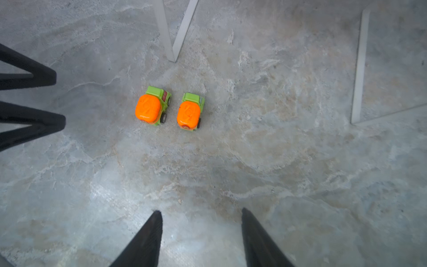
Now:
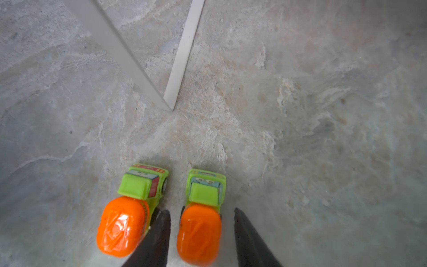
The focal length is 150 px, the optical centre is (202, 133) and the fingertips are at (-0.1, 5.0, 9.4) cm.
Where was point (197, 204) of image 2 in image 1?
[188, 100]
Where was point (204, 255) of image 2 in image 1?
[190, 120]
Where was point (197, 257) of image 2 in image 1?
[186, 120]
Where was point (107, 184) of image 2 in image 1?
[132, 101]
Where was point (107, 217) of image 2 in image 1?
[141, 100]
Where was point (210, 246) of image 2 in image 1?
[193, 117]
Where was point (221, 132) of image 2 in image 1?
[204, 77]
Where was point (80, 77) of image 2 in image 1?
[115, 36]
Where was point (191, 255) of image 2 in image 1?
[184, 119]
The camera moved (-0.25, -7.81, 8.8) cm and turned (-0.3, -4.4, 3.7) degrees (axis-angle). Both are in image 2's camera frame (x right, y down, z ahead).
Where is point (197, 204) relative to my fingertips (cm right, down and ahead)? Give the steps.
Match in image 1: (188, 100)
Lens distortion: small, but non-square pixels can throw off triangulation
Depth ≈ 9.4 cm
Right of the camera ≈ -0.3 cm
Down from the camera ≈ 4.2 cm
Offset = (right, down, depth) - fingertips = (-0.3, 4.2, 9.4) - (-0.1, 5.0, 9.4) = (-0.2, -0.8, 0.0) cm
Between the fingers? yes
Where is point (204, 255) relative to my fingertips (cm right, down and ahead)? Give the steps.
Match in image 1: (190, 120)
Lens distortion: small
With the camera's turn undone = (190, 120) rotated by (0.3, 4.4, -3.7) degrees = (201, 120)
Shift in y = 120 - 255 = -135 px
Pixels from centre = 120 - 133 = -13 px
Depth = (focal length · move down - pixels from centre · move ahead) / shift = (150 · (-7.81) - (-13) · 8.8) / (-135) = (-1171.5 - (-114.4)) / (-135) = -1057.1 / (-135) = 7.8 cm
Right of the camera ≈ 0.1 cm
Down from the camera ≈ 6.0 cm
Offset = (right, down, depth) - fingertips = (0.1, 6.0, 7.8) - (-0.1, 5.0, 9.4) = (0.2, 1.0, -1.6) cm
Between the fingers? yes
